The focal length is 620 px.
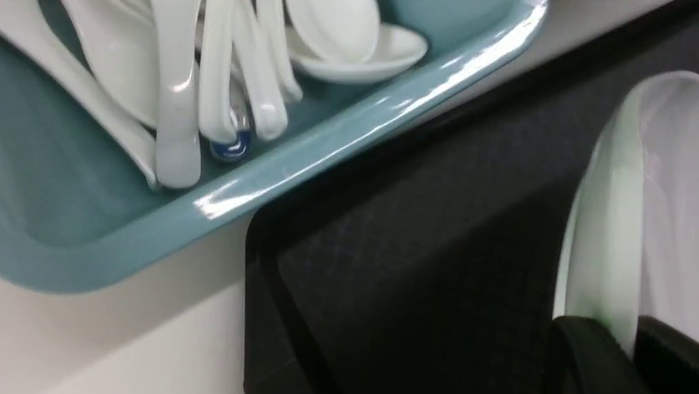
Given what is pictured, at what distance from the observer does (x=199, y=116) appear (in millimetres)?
269

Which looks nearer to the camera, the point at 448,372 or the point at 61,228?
the point at 61,228

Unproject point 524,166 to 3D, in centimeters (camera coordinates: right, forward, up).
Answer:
(9.1, 32.2, 1.6)

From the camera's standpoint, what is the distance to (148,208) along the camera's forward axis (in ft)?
0.918

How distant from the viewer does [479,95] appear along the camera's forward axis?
320mm

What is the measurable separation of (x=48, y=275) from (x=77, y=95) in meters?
0.113

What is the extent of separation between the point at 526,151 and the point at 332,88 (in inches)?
4.19

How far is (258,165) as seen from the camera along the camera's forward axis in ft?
0.662

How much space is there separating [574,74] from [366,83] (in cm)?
12.2

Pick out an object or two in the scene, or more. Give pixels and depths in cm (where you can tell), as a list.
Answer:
- tray [435, 283]: 30.1 cm
- plate [642, 213]

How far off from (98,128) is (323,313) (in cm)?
13.1

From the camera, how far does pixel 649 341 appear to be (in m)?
0.102

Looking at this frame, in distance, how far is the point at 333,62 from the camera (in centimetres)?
29.3

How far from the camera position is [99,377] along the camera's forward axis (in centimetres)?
26.7

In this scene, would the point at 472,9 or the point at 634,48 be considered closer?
the point at 472,9

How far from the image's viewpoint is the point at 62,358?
0.265 meters

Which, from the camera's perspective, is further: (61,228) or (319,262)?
(319,262)

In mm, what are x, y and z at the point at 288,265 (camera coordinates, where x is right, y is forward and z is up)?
(-29, 290, -32)
